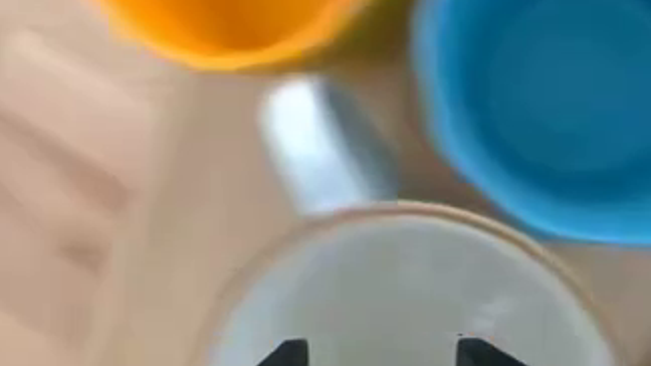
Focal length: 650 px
**Does point (147, 177) or point (149, 111) sit farther from the camera?**
point (149, 111)

**Could you estimate how far point (127, 248) is from the camera?**
28.0cm.

**Please determine how far apart point (621, 161) and point (127, 248) are.**
Estimated: 19.8cm.

**How far apart, point to point, are point (95, 336) and point (109, 61)?**
Around 13.5cm.

**depth of point (95, 336)**
Roughly 28.6cm from the viewpoint.

